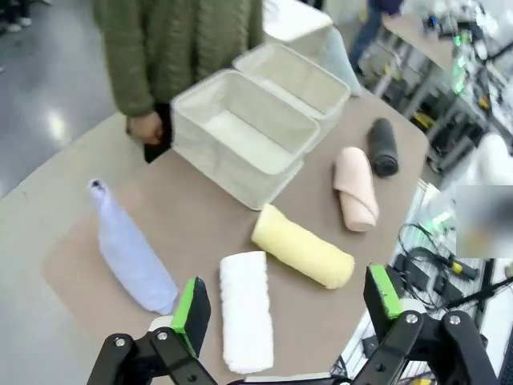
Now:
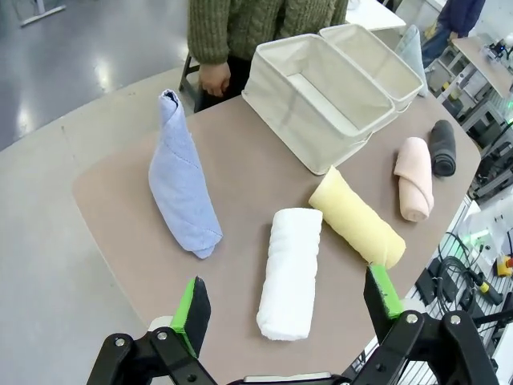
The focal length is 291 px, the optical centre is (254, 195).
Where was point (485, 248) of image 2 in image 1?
[450, 229]
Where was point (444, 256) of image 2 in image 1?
[408, 248]
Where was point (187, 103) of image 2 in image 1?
[138, 146]
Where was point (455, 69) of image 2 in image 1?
[394, 48]
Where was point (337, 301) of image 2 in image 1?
[298, 325]
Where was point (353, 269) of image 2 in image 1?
[308, 292]
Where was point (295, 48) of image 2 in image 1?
[213, 89]
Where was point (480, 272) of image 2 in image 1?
[450, 254]
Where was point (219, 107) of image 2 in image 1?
[154, 165]
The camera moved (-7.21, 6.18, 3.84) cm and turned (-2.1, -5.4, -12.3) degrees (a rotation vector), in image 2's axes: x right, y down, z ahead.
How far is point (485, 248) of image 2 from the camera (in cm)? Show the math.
In image 1: (450, 229)
Lens distortion: too large to triangulate
Depth ≈ 80.2 cm
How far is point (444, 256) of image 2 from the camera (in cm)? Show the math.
In image 1: (408, 248)
Lens distortion: too large to triangulate
Depth ≈ 80.1 cm
